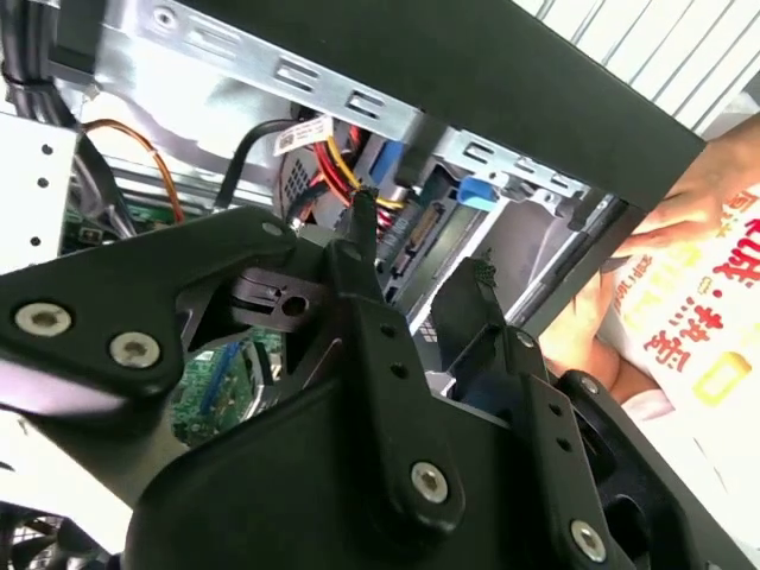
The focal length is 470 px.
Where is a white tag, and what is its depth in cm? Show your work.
Position in the image: (312, 131)
Edge pixels: (276, 144), (332, 124)
Span in pixels = √((332 - 276)² + (144 - 124)²) = 59 px
Real span ≈ 2.3 cm
Distance from the camera = focal length · real span / span in pixels = 470 · 2.3 / 59 = 18.3 cm
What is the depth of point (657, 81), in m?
0.394
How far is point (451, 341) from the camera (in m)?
0.133
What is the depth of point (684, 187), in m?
0.414
